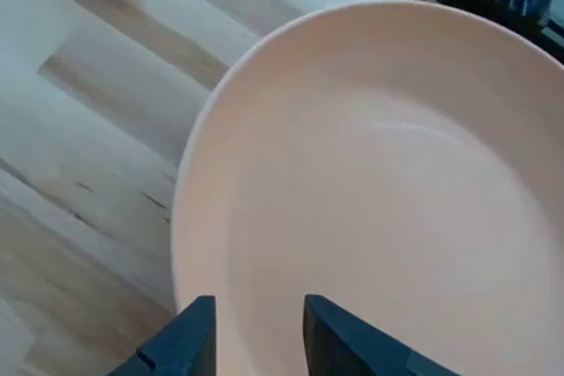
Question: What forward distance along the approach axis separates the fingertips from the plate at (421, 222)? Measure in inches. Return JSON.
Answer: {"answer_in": 4.8}

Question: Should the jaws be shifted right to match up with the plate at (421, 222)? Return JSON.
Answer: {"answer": true}

